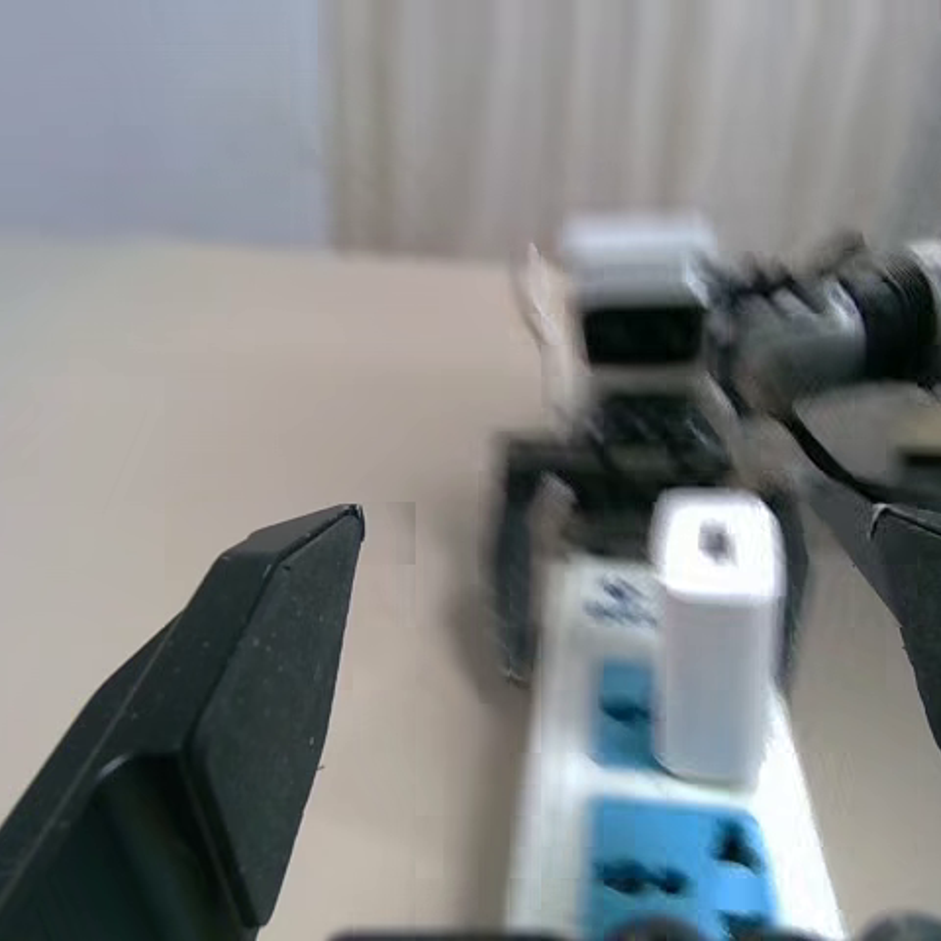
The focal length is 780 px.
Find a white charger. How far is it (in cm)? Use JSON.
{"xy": [718, 557], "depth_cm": 16.6}
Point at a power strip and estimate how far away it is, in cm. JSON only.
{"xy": [622, 841], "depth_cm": 15.5}
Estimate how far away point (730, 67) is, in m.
1.305
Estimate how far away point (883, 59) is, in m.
1.350
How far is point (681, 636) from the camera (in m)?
0.160
